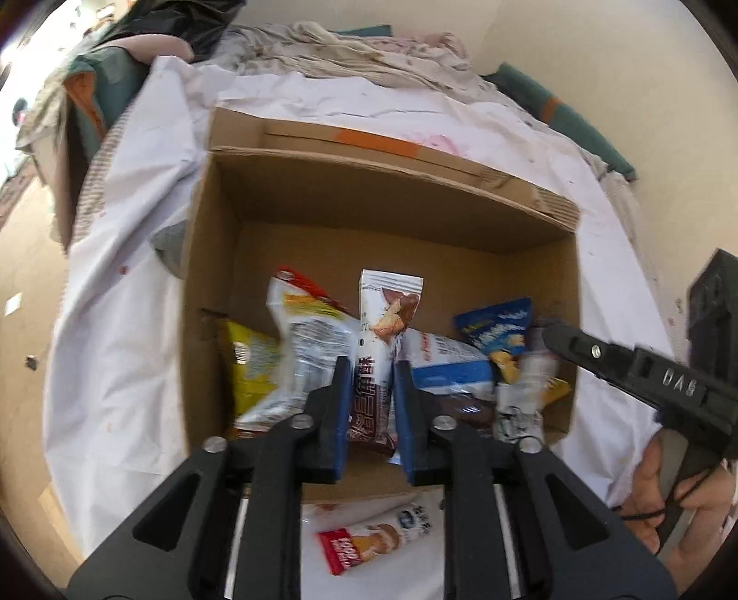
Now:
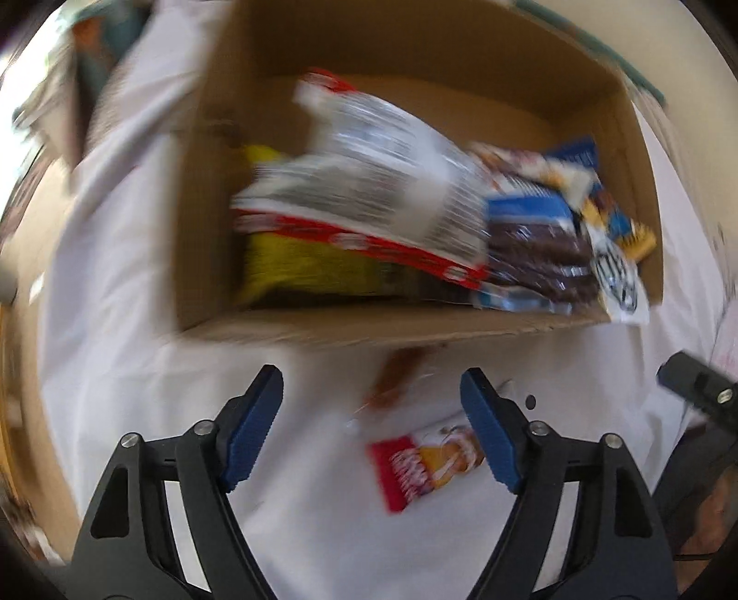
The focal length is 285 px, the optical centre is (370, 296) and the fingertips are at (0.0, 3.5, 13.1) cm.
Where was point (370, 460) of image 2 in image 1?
[318, 542]
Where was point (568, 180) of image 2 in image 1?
[494, 344]
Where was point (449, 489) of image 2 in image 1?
[374, 562]
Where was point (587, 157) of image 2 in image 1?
[520, 315]
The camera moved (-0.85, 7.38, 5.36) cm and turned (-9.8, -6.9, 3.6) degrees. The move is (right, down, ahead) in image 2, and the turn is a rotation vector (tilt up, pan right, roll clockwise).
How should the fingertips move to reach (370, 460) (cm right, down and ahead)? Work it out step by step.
In image 1: (318, 542)
Lens distortion: too large to triangulate
Depth: about 13.8 cm
Right of the camera: about 0.0 cm
Down from the camera: about 9.0 cm
Offset = (right, down, depth) - fingertips = (0.0, 9.0, 13.8) - (0.0, 3.5, 13.1) = (0.0, 5.5, 0.7) cm
Would the fingertips close on that exact spot? no
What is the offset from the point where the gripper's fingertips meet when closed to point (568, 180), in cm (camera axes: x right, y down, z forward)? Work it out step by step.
In image 1: (494, 344)
Lens distortion: too large to triangulate
Depth: about 14.5 cm
Right of the camera: about 13.2 cm
Down from the camera: about -7.7 cm
Offset = (right, down, depth) - fingertips = (13.2, -7.7, 14.5) - (0.0, 3.5, 13.1) = (13.2, -11.2, 1.4) cm
Would the fingertips close on that exact spot? no
